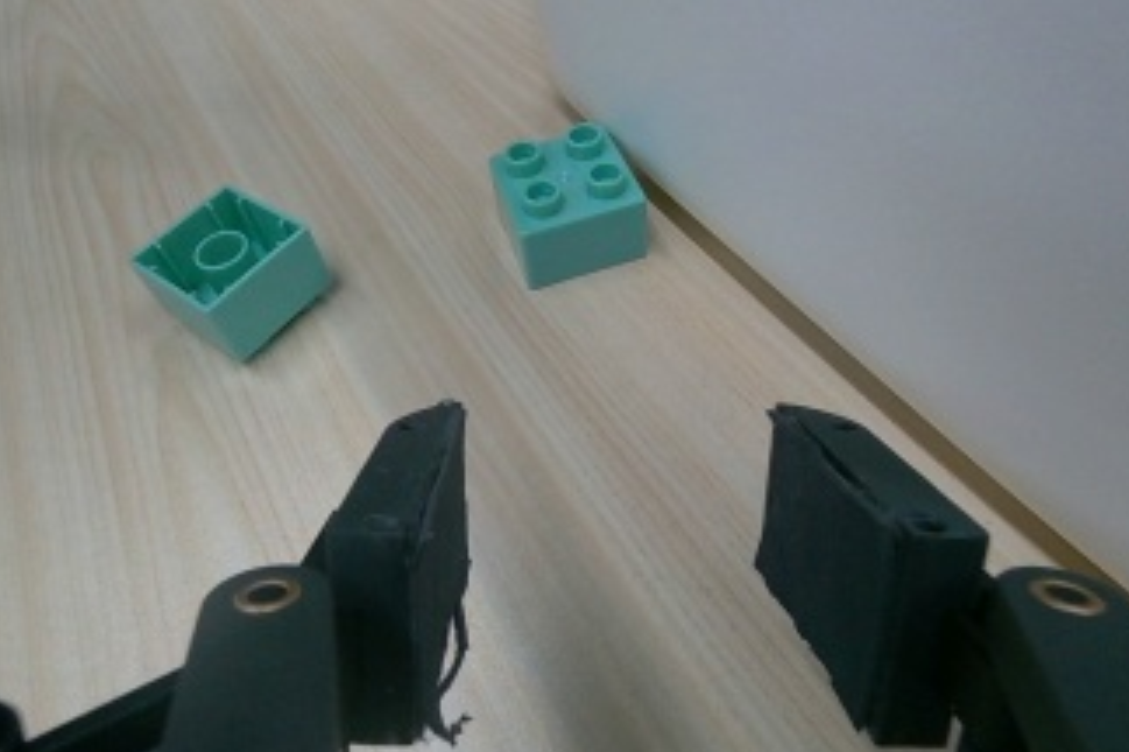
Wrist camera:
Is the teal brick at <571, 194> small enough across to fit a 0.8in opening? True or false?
False
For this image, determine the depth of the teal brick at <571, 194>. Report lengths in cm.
About 18.3cm
